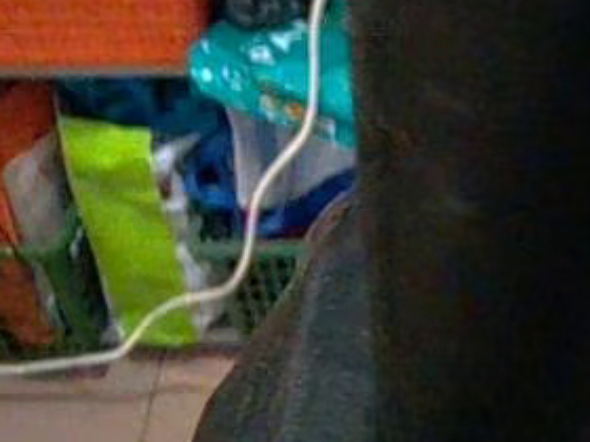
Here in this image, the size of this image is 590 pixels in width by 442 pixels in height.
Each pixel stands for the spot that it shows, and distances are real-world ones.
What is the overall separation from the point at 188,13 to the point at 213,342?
19.61 inches

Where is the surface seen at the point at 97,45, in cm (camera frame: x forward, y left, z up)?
(77.7, 17.1, 15.6)

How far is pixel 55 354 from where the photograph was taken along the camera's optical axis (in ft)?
3.565

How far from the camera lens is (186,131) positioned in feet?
2.970

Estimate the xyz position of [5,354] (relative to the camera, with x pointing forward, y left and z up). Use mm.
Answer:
(1080, 332, -153)

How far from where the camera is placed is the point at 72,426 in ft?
3.578

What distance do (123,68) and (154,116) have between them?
0.101m

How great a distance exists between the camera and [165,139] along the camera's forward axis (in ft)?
2.951

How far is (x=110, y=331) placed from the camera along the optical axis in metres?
1.102

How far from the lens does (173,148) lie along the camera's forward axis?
90.1 centimetres

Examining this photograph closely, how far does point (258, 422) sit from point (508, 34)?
3.3 centimetres

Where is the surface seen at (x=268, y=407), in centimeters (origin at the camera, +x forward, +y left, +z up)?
(6.3, 0.2, -1.3)

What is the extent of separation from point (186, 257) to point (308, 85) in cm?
33.2

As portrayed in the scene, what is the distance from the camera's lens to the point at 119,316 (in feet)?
3.534

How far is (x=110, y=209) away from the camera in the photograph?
3.119 ft

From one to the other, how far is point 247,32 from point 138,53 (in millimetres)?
98

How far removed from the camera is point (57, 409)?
3.640 ft

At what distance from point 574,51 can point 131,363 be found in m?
1.144
